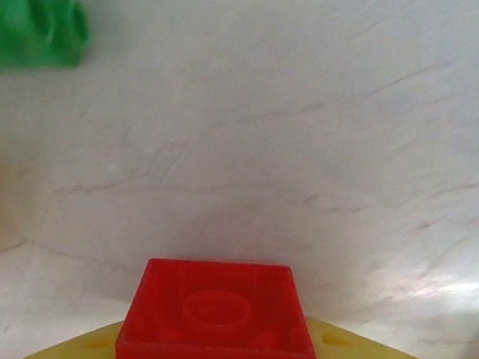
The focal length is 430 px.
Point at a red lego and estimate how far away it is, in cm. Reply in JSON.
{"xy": [217, 355], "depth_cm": 6.4}
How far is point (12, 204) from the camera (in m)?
0.102
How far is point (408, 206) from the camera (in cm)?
9.2
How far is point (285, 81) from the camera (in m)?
0.088
